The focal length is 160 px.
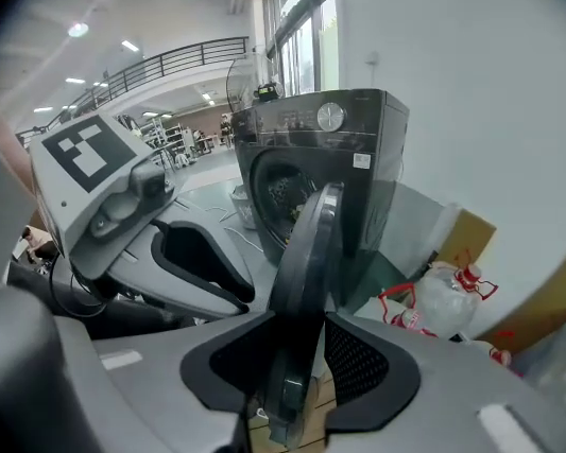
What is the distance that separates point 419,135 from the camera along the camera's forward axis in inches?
23.65

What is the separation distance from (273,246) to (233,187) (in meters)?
1.58

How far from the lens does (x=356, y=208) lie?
0.40 m

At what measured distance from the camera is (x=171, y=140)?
4227mm

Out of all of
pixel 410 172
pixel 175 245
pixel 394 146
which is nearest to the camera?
pixel 175 245

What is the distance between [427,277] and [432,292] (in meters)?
0.07

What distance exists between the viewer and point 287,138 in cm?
43.0

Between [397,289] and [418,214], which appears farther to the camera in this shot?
[418,214]

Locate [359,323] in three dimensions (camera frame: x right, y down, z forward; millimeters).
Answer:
(42, 54, 74)

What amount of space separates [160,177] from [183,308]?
96 millimetres

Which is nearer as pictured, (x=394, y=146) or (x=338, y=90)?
(x=338, y=90)

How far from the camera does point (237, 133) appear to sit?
23.37 inches

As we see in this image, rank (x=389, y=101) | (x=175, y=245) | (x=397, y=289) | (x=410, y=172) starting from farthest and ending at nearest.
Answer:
(x=410, y=172) → (x=397, y=289) → (x=389, y=101) → (x=175, y=245)

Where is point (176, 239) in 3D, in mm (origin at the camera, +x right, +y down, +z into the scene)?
(-95, 10, 132)

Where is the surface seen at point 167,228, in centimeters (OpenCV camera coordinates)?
(-9.6, 0.1, 12.1)

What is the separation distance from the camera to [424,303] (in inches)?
15.92

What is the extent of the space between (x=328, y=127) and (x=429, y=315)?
67.8 cm

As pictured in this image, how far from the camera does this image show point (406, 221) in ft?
2.22

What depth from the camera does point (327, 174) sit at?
405 mm

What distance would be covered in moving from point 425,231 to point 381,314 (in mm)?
536

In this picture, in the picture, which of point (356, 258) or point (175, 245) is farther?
point (356, 258)

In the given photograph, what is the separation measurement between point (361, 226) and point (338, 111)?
0.972 ft

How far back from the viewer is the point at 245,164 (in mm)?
667
